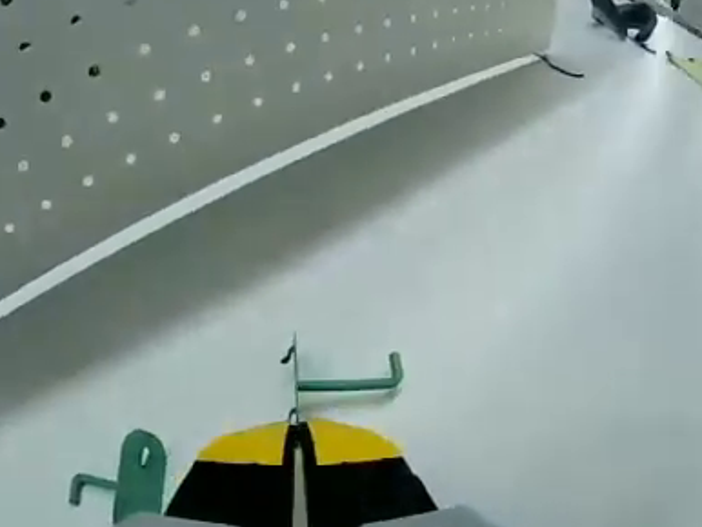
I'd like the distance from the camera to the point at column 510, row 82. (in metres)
0.324 m
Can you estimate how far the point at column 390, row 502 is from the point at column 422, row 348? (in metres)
0.095 m
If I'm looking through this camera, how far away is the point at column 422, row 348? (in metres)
0.159 m
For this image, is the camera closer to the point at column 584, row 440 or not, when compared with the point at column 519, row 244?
yes
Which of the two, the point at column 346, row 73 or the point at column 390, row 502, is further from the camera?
the point at column 346, row 73
